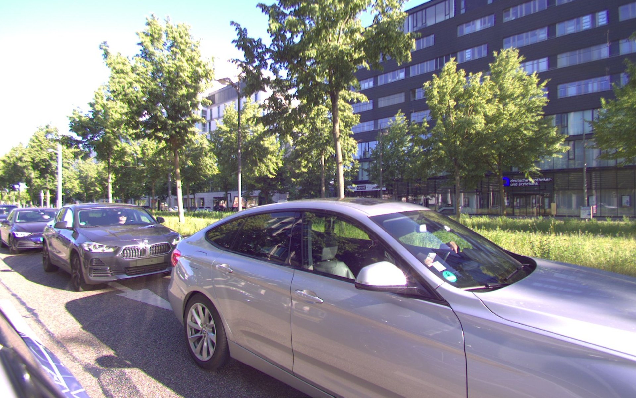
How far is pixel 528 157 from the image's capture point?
25385 millimetres

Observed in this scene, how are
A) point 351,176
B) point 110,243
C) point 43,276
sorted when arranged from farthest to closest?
point 351,176, point 43,276, point 110,243

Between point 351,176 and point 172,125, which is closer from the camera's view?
point 172,125

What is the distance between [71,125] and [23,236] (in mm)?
15771

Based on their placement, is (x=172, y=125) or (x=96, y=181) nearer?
(x=172, y=125)

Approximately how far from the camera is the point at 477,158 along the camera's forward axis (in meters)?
27.6

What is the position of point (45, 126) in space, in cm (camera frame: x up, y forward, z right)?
(764, 3666, -2968)

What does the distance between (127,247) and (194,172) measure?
33.1 m

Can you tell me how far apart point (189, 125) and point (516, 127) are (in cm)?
2298

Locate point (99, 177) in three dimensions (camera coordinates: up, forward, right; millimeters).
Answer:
(3421, 56243, -36409)

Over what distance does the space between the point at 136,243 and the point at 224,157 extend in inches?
1050

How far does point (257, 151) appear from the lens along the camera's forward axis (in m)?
30.2

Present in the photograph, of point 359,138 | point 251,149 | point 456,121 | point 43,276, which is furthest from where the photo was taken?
point 359,138

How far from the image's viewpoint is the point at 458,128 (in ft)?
57.4

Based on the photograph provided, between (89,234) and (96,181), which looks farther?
(96,181)

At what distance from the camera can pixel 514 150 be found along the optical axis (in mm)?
26291

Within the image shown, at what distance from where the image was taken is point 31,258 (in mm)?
9583

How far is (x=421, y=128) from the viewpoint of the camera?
1849cm

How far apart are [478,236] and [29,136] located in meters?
46.5

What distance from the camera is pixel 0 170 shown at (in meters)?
47.4

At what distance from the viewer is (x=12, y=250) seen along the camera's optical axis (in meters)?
10.1

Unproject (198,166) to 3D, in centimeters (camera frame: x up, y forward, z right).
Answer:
(332, 3669, -1267)

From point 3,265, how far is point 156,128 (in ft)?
30.4
